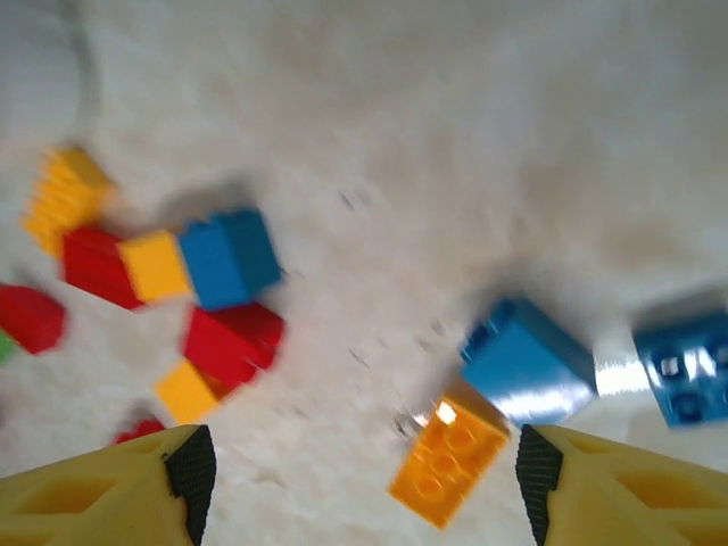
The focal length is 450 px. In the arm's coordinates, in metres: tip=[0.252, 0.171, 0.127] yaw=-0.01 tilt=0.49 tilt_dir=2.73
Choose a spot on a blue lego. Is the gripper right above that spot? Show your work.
Blue lego: pixel (524, 364)
Where the gripper would land: (481, 296)
Offset right in the image ≈ 0.023 m
Offset up in the image ≈ -0.014 m
Image right, in the arm's axes = (cos(yaw), sin(yaw)) = (cos(-0.01), sin(-0.01)) = (1.000, -0.010)
Image up, in the arm's axes = (-sin(yaw), cos(yaw)) = (0.010, 1.000)
Move = offset right × image right + offset up × image up = 0.023 × (1.000, -0.010) + (-0.014) × (0.010, 1.000) = (0.023, -0.014) m
New position = tip + move = (0.252, 0.171) + (0.023, -0.014) = (0.275, 0.157) m
Distance to move = √(0.023² + (-0.014)²) = 0.027 m
Lined up (within 0.02 m)? 0.027 ≥ 0.02, so no
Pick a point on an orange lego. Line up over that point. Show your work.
Orange lego: pixel (456, 448)
Where the gripper would land: (481, 296)
Offset right in the image ≈ -0.001 m
Offset up in the image ≈ -0.064 m
Image right, in the arm's axes = (cos(yaw), sin(yaw)) = (cos(-0.01), sin(-0.01)) = (1.000, -0.010)
Image up, in the arm's axes = (-sin(yaw), cos(yaw)) = (0.010, 1.000)
Move = offset right × image right + offset up × image up = -0.001 × (1.000, -0.010) + (-0.064) × (0.010, 1.000) = (-0.002, -0.064) m
New position = tip + move = (0.252, 0.171) + (-0.002, -0.064) = (0.250, 0.107) m
Distance to move = √((-0.002)² + (-0.064)²) = 0.064 m
Lined up before moving (within 0.02 m)? 0.064 ≥ 0.02, so no
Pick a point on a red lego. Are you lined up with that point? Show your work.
Red lego: pixel (31, 317)
Where the gripper would land: (481, 296)
Offset right in the image ≈ -0.293 m
Offset up in the image ≈ -0.048 m
Image right, in the arm's axes = (cos(yaw), sin(yaw)) = (cos(-0.01), sin(-0.01)) = (1.000, -0.010)
Image up, in the arm's axes = (-sin(yaw), cos(yaw)) = (0.010, 1.000)
Move = offset right × image right + offset up × image up = -0.293 × (1.000, -0.010) + (-0.048) × (0.010, 1.000) = (-0.293, -0.045) m
New position = tip + move = (0.252, 0.171) + (-0.293, -0.045) = (-0.041, 0.126) m
Distance to move = √((-0.293)² + (-0.045)²) = 0.296 m
Lined up (within 0.02 m)? 0.296 ≥ 0.02, so no
